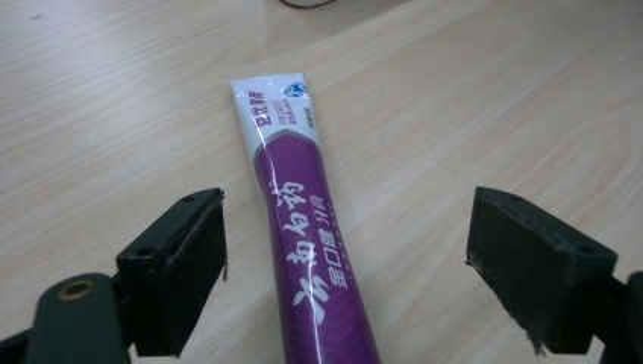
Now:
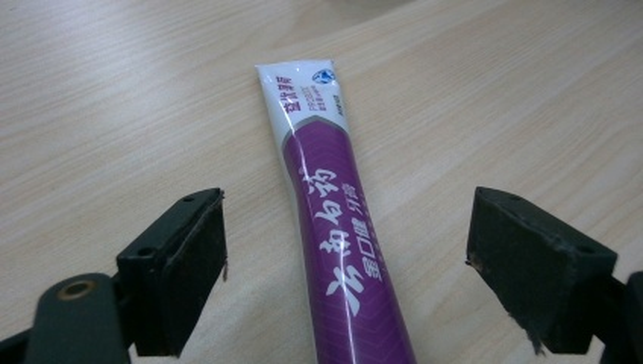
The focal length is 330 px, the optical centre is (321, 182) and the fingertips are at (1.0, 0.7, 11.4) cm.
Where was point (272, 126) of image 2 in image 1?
[244, 140]
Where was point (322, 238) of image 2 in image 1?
[289, 249]
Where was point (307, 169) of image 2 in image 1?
[276, 182]
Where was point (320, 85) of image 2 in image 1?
[292, 99]
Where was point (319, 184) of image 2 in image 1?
[287, 196]
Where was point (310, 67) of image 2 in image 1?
[282, 81]
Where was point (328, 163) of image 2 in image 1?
[296, 175]
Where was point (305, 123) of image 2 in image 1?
[276, 137]
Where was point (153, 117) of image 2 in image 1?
[129, 135]
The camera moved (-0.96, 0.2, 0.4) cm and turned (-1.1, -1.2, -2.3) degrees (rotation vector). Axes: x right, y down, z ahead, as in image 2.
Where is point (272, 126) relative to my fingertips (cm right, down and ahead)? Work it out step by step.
Match in image 1: (244, 140)
Lens distortion: small
With the camera's turn undone = (244, 140) rotated by (1.1, 1.2, 2.3) degrees = (253, 131)
Shift in x = 253 − 272 = -19 px
Pixels from centre = 253 − 321 = -68 px
Depth = (focal length × move right − pixels from centre × move ahead) / shift = (330 × (-0.96) − (-68) × 0.4) / (-19) = (-316.8 − (-27.2)) / (-19) = -289.6 / (-19) = 15.2 cm
Right of the camera = (x − centre x) × depth / focal length = (272 − 321) × 15.2 / 330 = -2.3 cm
Down from the camera = (y − centre y) × depth / focal length = (126 − 182) × 15.2 / 330 = -2.6 cm
From the fingertips = (right, down, depth) − fingertips = (-2.3, -2.6, 15.2) − (1.0, 0.7, 11.4) = (-3.3, -3.3, 3.8) cm
If I closed now, would that point be between the fingertips? no
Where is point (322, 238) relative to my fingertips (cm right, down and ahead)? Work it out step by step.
Match in image 1: (289, 249)
Lens distortion: small
With the camera's turn undone = (289, 249) rotated by (1.1, 1.2, 2.3) degrees = (294, 241)
Shift in x = 294 − 322 = -28 px
Pixels from centre = 294 − 321 = -27 px
Depth = (focal length × move right − pixels from centre × move ahead) / shift = (330 × (-0.96) − (-27) × 0.4) / (-28) = (-316.8 − (-10.8)) / (-28) = -306 / (-28) = 10.9 cm
Right of the camera = (x − centre x) × depth / focal length = (322 − 321) × 10.9 / 330 = 0.0 cm
Down from the camera = (y − centre y) × depth / focal length = (238 − 182) × 10.9 / 330 = 1.8 cm
From the fingertips = (right, down, depth) − fingertips = (0.0, 1.8, 10.9) − (1.0, 0.7, 11.4) = (-1.0, 1.1, -0.5) cm
If I closed now, would that point be between the fingertips? yes
